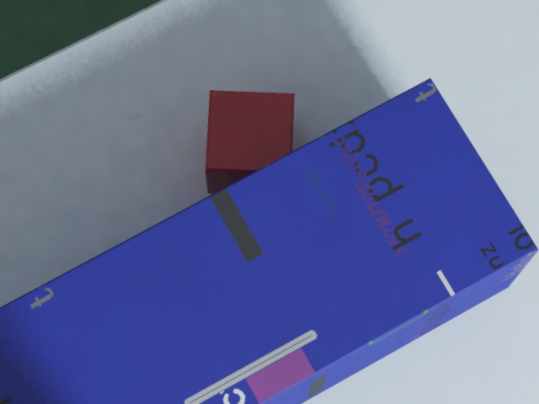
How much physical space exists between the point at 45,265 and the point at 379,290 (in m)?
0.15

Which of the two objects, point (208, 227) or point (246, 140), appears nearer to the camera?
point (208, 227)

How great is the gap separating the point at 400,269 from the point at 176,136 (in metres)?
0.13

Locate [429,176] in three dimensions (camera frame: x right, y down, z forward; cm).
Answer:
(6.0, -1.0, 53.0)

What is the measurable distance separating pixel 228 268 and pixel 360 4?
6.27 inches

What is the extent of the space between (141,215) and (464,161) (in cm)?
14.3

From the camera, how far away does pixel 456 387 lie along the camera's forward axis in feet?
1.89

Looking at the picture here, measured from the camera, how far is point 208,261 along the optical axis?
52.1 centimetres

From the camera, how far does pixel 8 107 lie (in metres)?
0.61

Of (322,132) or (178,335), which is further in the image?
(322,132)

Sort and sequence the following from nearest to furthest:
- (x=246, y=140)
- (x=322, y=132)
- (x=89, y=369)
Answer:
1. (x=89, y=369)
2. (x=246, y=140)
3. (x=322, y=132)

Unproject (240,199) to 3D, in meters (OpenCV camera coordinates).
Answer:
(-0.011, -0.001, 0.527)

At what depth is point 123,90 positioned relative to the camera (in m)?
0.61

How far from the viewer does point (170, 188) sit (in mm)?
598

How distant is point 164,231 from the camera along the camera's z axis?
0.52m

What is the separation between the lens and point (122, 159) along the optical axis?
0.60m

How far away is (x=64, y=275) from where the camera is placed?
1.701ft

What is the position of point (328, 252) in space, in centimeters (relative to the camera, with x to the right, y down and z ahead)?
(2.1, 1.9, 52.2)

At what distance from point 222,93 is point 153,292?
0.321 ft

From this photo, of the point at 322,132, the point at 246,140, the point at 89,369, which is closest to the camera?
the point at 89,369

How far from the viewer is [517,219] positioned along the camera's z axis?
0.53m

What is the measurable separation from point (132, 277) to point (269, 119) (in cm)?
9.4
